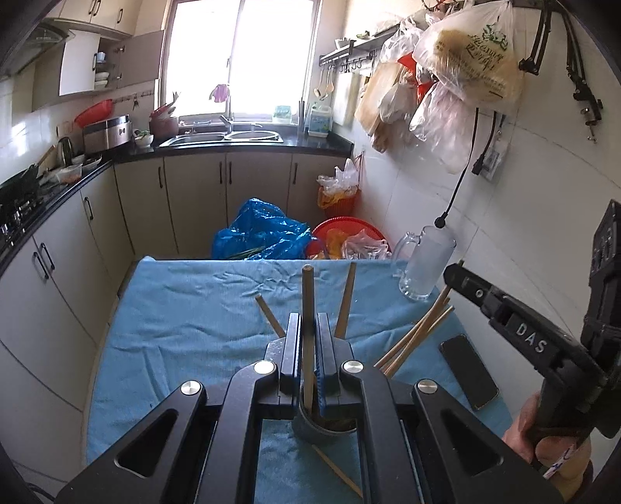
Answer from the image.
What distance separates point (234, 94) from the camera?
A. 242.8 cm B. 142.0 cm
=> B.
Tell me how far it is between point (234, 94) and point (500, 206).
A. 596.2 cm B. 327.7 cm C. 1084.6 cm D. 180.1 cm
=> D.
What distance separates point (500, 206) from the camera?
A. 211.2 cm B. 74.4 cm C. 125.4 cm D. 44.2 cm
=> D.
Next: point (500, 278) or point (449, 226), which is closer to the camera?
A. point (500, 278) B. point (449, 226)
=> A.
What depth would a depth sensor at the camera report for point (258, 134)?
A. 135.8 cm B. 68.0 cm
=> A.
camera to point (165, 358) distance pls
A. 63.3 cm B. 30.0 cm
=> B.
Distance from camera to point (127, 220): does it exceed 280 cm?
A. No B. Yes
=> A.
